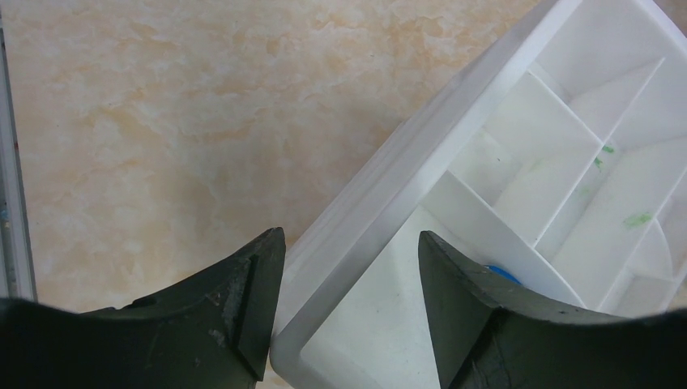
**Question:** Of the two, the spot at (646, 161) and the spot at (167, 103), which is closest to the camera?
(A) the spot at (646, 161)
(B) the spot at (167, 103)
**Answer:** (A)

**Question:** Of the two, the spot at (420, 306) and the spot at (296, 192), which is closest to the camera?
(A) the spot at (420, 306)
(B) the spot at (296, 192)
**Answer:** (A)

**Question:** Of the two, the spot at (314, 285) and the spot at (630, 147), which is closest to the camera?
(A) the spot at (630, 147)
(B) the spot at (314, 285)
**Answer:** (B)

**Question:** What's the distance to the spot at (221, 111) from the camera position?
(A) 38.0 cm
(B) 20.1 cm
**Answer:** (A)

